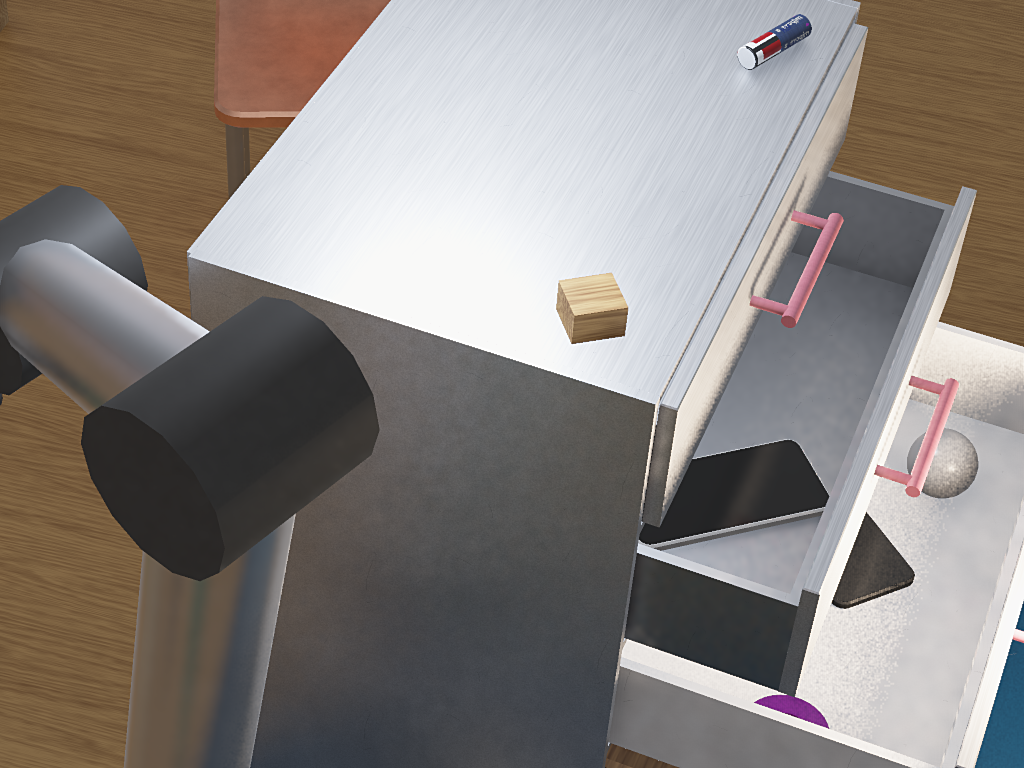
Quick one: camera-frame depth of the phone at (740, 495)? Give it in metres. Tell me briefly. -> 1.55 m or so.
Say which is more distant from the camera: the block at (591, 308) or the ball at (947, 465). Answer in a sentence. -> The ball sits farther back.
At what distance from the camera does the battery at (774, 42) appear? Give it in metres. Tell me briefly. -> Approximately 1.54 m.
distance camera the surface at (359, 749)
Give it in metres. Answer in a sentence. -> It's 1.65 m away.
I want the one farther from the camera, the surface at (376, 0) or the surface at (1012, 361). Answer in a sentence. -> That's the surface at (376, 0).
